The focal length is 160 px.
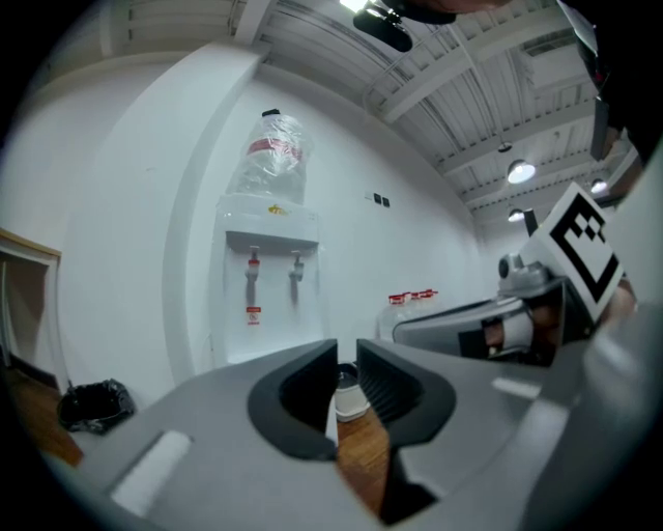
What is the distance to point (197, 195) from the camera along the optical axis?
57.1 centimetres

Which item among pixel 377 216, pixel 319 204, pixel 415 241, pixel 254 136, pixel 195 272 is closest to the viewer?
pixel 254 136

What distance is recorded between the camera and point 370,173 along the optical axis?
1364mm

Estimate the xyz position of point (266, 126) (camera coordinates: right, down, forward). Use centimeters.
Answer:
(-24.9, -50.6, 43.4)

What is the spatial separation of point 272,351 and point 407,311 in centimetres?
84.9

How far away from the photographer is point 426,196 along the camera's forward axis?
6.632 ft

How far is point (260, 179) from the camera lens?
412 mm

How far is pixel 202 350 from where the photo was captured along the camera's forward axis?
515 millimetres

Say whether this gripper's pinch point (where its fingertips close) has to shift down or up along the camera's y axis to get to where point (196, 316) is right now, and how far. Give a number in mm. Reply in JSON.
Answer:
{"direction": "down", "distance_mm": 180}

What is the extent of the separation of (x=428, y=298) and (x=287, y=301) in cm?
123.1

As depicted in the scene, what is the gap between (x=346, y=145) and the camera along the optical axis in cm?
126.3

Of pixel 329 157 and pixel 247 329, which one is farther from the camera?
pixel 329 157

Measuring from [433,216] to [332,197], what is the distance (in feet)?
5.848

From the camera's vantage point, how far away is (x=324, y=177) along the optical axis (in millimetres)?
1051

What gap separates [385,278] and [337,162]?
1.030 meters

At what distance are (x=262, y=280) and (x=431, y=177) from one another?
3.255m

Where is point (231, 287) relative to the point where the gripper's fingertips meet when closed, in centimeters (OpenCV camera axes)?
(-23.8, 0.1, 20.0)

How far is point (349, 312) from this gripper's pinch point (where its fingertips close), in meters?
0.901

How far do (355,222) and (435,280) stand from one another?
4.393 ft

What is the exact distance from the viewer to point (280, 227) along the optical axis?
373 millimetres

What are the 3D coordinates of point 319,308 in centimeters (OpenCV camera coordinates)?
(-4.1, 12.3, 41.7)

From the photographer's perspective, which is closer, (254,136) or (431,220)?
(254,136)

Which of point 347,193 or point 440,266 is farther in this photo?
point 440,266

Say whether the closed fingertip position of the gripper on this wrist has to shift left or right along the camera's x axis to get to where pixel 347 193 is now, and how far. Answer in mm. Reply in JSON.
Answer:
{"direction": "right", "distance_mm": 93}

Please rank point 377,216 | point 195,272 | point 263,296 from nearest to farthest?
point 263,296
point 195,272
point 377,216

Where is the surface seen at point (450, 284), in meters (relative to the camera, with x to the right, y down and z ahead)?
(1.715, 0.312, 1.998)

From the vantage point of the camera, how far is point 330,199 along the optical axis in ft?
3.426
